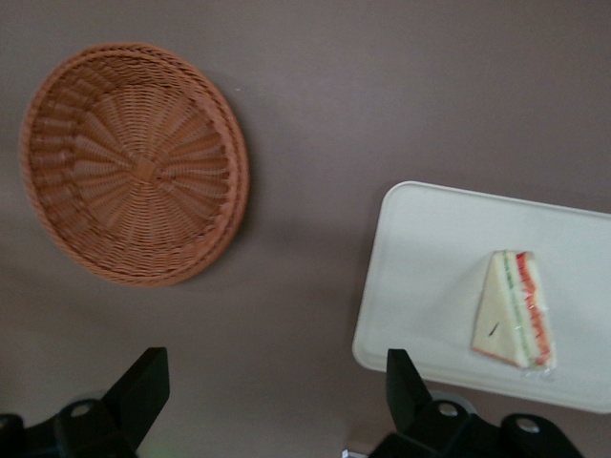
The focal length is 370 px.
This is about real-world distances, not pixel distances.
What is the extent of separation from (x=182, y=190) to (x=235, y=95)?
140mm

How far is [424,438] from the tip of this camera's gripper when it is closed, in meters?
0.084

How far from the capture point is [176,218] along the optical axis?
49.5 cm

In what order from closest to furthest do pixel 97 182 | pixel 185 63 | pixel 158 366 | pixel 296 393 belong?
1. pixel 158 366
2. pixel 185 63
3. pixel 97 182
4. pixel 296 393

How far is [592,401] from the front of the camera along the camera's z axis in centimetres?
50.6

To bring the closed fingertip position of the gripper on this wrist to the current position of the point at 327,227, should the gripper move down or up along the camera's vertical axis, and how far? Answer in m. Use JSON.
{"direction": "up", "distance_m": 0.061}

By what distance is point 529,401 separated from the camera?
51.7cm

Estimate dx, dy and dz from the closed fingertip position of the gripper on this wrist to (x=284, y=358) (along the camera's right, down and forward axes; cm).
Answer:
(-2.2, 12.9, 37.6)

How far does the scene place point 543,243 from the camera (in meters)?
0.471

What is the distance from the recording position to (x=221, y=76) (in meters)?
0.468

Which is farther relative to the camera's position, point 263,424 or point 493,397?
point 263,424

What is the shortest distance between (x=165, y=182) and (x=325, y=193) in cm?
21.0

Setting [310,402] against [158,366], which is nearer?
[158,366]

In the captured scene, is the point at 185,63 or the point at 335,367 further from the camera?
the point at 335,367

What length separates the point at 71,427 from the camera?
3.78 inches

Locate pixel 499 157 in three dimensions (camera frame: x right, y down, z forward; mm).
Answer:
(238, -94, 457)

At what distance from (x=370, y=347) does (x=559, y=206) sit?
0.305 m

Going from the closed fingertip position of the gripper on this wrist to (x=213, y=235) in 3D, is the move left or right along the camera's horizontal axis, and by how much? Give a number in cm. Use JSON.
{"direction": "left", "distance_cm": 10.8}

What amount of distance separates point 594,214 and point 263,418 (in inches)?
21.05

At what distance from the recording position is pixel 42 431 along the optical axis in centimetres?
10.2

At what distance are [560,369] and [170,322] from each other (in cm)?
55.2

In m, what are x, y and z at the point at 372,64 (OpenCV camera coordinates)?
(0.079, -0.207, 0.449)

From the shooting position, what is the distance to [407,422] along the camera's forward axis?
0.378ft

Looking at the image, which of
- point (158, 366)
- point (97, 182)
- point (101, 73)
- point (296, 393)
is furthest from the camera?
point (296, 393)

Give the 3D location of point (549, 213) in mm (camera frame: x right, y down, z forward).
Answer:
(304, -26, 463)

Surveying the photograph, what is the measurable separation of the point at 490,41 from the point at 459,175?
0.157 metres

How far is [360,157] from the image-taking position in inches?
18.62
